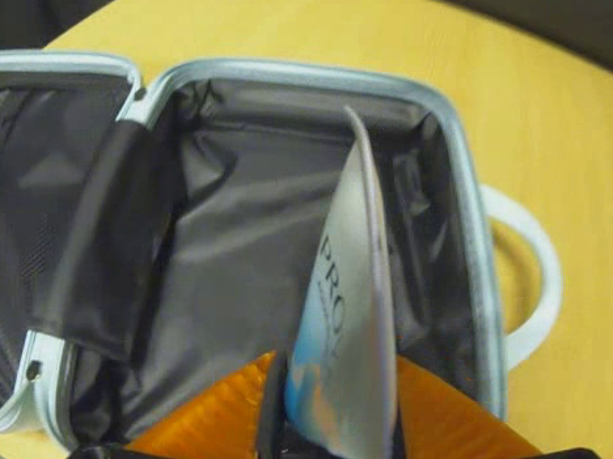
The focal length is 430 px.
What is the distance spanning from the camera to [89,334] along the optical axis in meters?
0.19

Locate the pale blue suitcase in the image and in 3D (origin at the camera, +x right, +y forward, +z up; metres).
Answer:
(236, 208), at (-0.051, 0.299, 0.017)

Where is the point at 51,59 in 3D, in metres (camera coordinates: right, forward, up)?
(-0.223, 0.282, 0.156)

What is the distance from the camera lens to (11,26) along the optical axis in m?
0.62

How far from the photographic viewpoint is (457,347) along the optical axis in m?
0.22

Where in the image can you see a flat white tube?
(347, 300)

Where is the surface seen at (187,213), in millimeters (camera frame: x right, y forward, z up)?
(-86, 293, 12)

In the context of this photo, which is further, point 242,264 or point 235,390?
point 242,264

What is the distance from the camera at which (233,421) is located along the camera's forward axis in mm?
103

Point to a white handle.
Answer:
(537, 287)

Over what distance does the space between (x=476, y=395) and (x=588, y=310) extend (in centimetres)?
17.5

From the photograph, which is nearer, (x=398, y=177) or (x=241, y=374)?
(x=241, y=374)

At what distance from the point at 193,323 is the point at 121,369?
59 millimetres

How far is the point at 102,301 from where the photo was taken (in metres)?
0.20

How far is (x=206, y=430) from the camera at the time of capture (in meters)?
0.10

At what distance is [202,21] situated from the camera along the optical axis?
45.6 cm

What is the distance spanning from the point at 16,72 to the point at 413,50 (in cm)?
43.8

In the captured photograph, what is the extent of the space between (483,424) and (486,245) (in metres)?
0.16

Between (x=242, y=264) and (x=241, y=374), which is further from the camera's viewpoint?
(x=242, y=264)

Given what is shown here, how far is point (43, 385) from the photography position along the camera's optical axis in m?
0.16
